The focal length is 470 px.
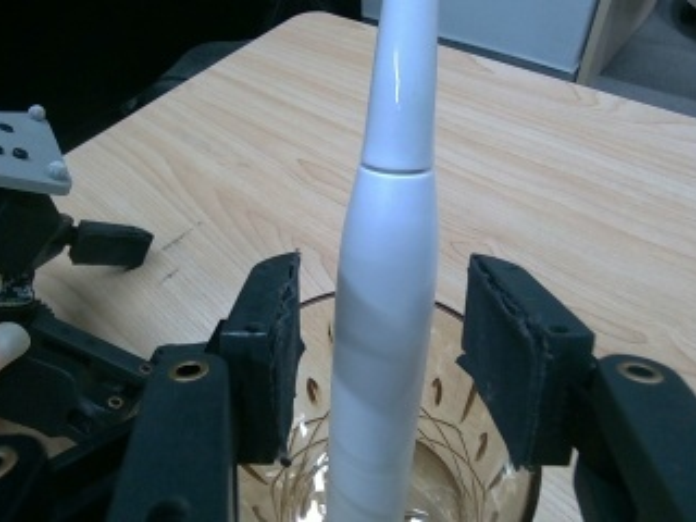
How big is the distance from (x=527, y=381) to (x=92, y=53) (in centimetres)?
143.3

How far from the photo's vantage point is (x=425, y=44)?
77mm

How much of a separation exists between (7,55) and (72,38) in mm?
156

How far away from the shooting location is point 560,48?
1227 millimetres

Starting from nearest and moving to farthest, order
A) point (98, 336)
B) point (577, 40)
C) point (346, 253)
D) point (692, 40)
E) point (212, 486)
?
point (212, 486) → point (346, 253) → point (98, 336) → point (577, 40) → point (692, 40)

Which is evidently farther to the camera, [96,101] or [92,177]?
[96,101]

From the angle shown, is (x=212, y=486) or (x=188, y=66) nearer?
(x=212, y=486)

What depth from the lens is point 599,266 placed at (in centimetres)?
25.0

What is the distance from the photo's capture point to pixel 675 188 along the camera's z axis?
0.916ft

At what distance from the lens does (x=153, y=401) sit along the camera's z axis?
6.1 cm

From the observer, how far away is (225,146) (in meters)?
0.343

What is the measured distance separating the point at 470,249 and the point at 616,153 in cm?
12.6

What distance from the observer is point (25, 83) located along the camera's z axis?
43.81 inches

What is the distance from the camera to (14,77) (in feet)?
3.566

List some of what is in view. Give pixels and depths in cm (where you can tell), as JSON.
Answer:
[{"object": "white electric toothbrush", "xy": [388, 316], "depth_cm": 8.9}, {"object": "amber patterned glass", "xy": [481, 479]}]

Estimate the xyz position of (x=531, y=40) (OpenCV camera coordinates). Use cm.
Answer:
(49.1, -59.0, 126.1)

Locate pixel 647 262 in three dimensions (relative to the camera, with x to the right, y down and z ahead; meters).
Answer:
(0.157, 0.001, 0.249)

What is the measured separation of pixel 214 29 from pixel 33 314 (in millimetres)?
1508
